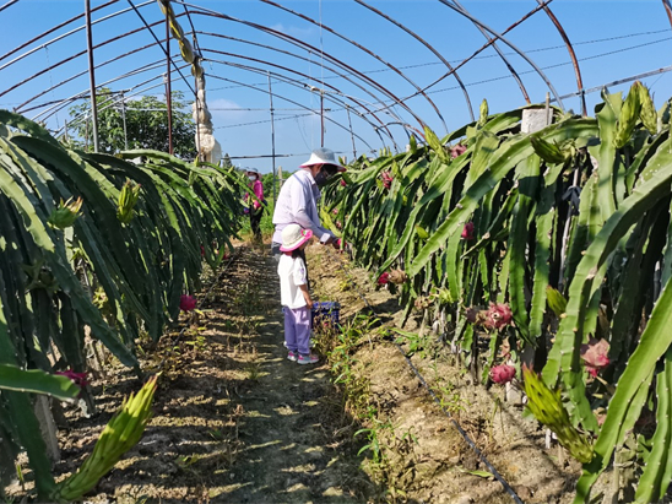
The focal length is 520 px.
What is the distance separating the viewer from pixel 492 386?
2.43 metres

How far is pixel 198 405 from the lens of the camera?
248 centimetres

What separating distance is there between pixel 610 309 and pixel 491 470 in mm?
685

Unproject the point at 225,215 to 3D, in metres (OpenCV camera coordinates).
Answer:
(-0.96, -0.32, 4.46)

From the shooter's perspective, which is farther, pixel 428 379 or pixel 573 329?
pixel 428 379

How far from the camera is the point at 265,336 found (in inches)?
149

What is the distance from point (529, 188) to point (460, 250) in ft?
1.58

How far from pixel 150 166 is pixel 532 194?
85.4 inches

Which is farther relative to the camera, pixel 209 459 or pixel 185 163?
pixel 185 163

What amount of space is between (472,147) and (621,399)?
1254mm

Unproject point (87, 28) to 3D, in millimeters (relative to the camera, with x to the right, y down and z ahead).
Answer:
(-1189, -1068, 2451)

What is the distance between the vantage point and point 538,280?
153cm

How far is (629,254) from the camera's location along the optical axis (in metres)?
1.32

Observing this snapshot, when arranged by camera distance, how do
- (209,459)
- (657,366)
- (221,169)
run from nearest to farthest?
(657,366) < (209,459) < (221,169)

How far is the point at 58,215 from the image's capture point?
1.07 m

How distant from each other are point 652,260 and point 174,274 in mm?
1720

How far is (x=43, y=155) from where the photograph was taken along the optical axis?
1470 millimetres

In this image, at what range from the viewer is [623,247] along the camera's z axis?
129 cm

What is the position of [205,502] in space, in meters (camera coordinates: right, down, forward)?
(-0.46, 0.87, 1.79)

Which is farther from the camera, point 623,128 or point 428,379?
point 428,379

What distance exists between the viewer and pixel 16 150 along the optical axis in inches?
52.4

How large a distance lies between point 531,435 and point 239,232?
7489 mm

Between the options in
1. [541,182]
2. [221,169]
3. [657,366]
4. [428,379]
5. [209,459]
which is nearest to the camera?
[657,366]
